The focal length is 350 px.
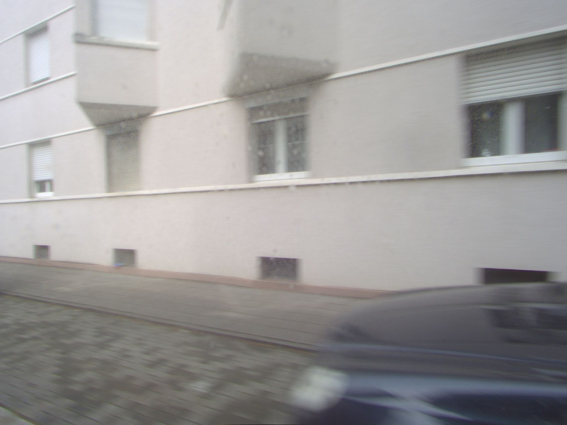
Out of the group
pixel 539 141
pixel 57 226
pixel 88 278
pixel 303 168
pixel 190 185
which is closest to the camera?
pixel 539 141

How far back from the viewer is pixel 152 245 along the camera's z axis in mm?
7439

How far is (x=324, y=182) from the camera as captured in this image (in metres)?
5.70

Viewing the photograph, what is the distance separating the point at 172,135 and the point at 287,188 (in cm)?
289

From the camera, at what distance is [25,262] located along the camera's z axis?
961cm

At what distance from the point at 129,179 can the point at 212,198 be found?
256 centimetres

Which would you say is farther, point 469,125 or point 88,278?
point 88,278

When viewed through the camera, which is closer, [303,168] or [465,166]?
[465,166]

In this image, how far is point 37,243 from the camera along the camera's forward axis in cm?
940

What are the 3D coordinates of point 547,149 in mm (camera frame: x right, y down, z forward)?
(3595, -829, 4992)

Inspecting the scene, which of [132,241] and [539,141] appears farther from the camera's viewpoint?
[132,241]

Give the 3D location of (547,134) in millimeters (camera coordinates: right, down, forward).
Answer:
(3607, -1027, 5018)

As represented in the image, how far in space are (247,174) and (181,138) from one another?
1.77 meters

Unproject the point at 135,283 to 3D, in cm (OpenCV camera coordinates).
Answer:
(-301, 138, 688)

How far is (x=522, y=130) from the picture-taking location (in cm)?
506

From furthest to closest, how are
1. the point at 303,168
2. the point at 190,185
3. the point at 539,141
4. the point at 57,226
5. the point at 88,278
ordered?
the point at 57,226
the point at 88,278
the point at 190,185
the point at 303,168
the point at 539,141

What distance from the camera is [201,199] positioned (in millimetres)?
6864

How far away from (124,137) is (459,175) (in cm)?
698

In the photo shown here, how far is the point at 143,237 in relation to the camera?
7553mm

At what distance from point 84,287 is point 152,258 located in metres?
1.40

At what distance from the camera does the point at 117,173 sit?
815 cm

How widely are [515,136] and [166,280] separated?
20.9ft

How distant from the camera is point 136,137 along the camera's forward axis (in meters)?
7.84
